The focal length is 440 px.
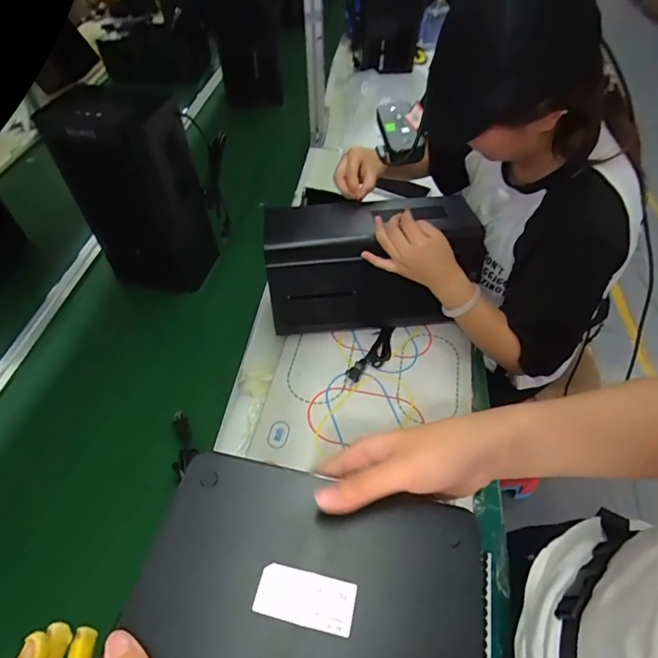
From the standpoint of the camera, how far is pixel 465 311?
707 millimetres

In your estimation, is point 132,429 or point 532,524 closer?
point 532,524

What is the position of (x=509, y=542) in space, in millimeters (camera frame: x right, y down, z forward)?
(266, 314, 646)

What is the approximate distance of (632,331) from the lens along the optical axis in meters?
1.753

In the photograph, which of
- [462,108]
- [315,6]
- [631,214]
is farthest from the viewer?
[315,6]

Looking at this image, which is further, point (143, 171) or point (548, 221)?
point (143, 171)

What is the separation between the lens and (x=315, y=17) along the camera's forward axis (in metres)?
1.079

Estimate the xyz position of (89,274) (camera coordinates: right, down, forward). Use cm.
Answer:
(-50.2, -11.4, 91.9)

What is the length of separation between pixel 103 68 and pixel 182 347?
122.6 cm

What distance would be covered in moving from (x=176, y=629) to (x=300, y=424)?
46.7 centimetres

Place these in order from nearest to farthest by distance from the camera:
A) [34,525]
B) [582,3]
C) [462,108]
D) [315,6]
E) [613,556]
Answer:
[613,556], [582,3], [462,108], [34,525], [315,6]

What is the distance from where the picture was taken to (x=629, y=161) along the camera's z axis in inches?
23.01

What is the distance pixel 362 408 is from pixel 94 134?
597 millimetres

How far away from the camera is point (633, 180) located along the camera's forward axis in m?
0.593

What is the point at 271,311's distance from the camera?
2.481 ft

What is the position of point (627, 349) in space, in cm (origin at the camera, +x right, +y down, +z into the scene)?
(121.6, 8.4, 178.3)

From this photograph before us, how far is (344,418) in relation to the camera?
0.702 metres

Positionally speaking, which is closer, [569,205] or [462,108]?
[569,205]

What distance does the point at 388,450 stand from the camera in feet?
0.946

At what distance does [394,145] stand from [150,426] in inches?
31.89

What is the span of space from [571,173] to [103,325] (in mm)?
920

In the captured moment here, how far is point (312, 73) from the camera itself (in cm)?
118.0

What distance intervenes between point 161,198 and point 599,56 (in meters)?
0.698
